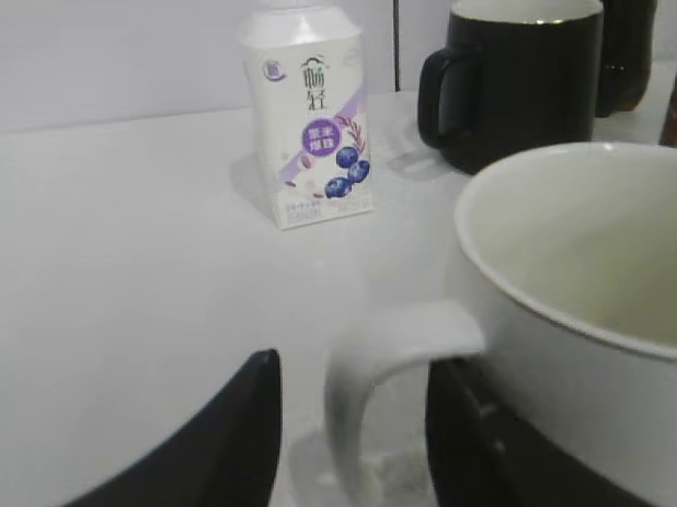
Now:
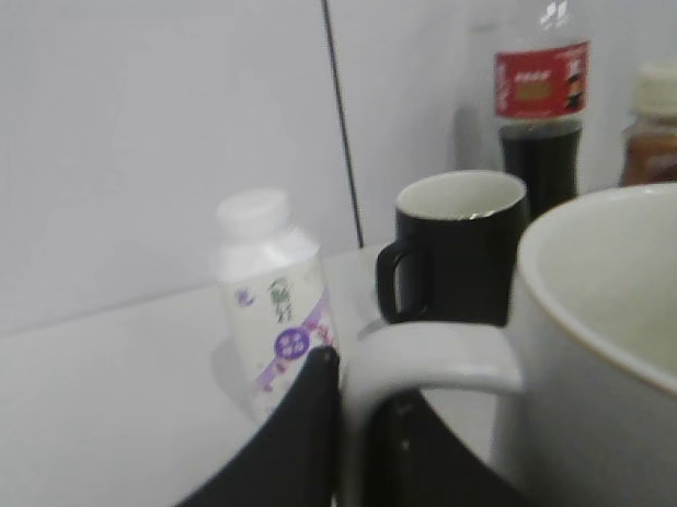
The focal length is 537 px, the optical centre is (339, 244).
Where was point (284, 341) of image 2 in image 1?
[313, 132]
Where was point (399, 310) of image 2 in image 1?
[441, 131]
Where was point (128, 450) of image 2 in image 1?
[141, 235]
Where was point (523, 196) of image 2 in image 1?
[598, 11]
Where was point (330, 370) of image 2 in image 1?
on the gripper
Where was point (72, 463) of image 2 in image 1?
[83, 241]
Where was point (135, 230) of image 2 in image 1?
[158, 35]
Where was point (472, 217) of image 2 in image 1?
[538, 23]
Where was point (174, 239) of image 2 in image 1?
[199, 52]
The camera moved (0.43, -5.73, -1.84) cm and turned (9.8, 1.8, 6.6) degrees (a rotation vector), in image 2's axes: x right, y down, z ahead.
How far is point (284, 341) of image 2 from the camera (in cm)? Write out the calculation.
In image 1: (313, 132)
Lens distortion: small
Corrected for the turn = (313, 132) rotated by (-9.8, -1.8, -6.6) degrees = (289, 230)
Parallax in y = 230 - 341 = -111 px
Pixels from centre = 230 - 244 = -14 px
Depth = (focal length * move down - pixels from centre * move ahead) / parallax = (537 * (-5.73) - (-14) * (-1.84)) / (-111) = (-3077.01 - 25.76) / (-111) = -3102.77 / (-111) = 28.0 cm
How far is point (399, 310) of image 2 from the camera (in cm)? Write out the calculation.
In image 1: (441, 131)
Lens distortion: small
Corrected for the turn = (441, 131) rotated by (-9.8, -1.8, -6.6) degrees = (413, 215)
Parallax in y = 215 - 310 = -95 px
Pixels from centre = 215 - 244 = -29 px
Depth = (focal length * move down - pixels from centre * move ahead) / parallax = (537 * (-5.73) - (-29) * (-1.84)) / (-95) = (-3077.01 - 53.36) / (-95) = -3130.37 / (-95) = 33.0 cm
